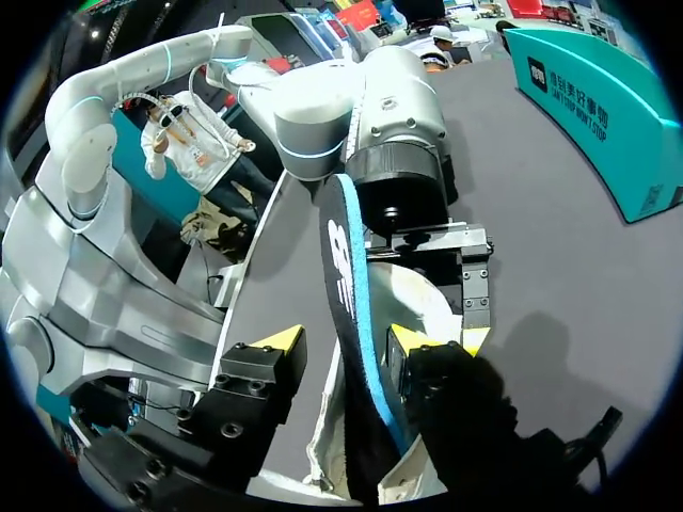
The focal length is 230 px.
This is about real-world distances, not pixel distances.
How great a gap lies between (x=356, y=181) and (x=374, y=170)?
0.012 metres

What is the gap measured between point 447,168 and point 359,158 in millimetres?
210

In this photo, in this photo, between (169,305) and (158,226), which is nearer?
(169,305)

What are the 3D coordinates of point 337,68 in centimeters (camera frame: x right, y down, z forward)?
(-1.1, -22.5, 22.4)

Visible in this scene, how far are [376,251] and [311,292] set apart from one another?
142 millimetres

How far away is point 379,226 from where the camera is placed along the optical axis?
162 mm

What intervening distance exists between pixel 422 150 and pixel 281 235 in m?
0.344

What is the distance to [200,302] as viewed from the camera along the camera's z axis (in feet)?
2.062

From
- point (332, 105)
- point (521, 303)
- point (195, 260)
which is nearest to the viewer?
point (521, 303)

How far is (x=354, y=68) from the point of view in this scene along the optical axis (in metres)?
0.226

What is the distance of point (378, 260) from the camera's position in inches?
7.57

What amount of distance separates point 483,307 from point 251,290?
1.207 feet

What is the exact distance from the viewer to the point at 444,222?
0.526 feet

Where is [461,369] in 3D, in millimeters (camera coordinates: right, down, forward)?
(45, 49, 71)

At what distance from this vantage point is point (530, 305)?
0.481 feet

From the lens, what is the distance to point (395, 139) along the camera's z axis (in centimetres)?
18.3

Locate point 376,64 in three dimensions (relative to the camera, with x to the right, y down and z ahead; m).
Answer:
(0.036, -0.223, 0.212)

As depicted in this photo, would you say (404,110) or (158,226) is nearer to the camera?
(404,110)

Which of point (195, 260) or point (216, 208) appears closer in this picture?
point (195, 260)

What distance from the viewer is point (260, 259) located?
0.417 m

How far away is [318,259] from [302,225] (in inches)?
3.89

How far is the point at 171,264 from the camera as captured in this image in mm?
795

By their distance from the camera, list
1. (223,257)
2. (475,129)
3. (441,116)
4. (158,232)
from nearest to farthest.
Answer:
(441,116), (475,129), (158,232), (223,257)
